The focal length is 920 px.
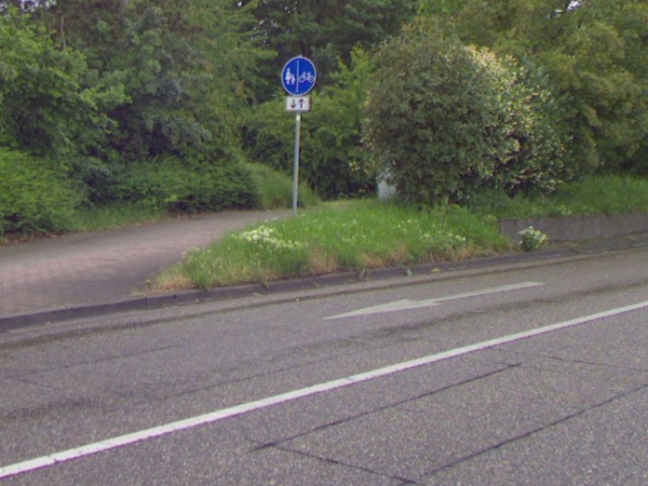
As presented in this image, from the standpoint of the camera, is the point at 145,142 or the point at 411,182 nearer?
the point at 411,182

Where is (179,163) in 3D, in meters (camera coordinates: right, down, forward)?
(-3.58, -1.88, 22.72)

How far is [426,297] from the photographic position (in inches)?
431

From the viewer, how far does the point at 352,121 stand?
32413 mm

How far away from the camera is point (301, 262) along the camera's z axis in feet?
39.9

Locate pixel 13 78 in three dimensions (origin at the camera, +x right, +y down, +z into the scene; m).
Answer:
(-5.58, -2.83, 15.91)

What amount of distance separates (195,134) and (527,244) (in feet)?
28.5

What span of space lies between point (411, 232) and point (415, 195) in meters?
3.05

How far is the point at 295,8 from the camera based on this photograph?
144 ft

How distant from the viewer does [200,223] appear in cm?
1949

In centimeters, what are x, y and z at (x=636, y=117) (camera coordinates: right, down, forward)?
(629, -254, 2063)

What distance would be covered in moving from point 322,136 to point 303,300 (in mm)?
23004

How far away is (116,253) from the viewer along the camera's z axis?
13473 mm

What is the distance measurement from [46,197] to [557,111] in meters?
10.2

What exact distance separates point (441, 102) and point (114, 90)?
6.49m

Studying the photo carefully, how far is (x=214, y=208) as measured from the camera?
24506mm

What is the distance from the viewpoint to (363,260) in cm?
1329

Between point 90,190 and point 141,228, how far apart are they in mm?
3966

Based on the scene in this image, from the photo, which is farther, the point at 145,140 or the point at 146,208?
the point at 145,140

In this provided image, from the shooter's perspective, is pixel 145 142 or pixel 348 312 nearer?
pixel 348 312

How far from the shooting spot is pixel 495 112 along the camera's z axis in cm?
1723

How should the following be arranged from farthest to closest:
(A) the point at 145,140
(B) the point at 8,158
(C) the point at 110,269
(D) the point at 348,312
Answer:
(A) the point at 145,140
(B) the point at 8,158
(C) the point at 110,269
(D) the point at 348,312

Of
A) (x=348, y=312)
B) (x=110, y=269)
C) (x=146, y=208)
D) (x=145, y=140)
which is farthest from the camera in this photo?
(x=145, y=140)
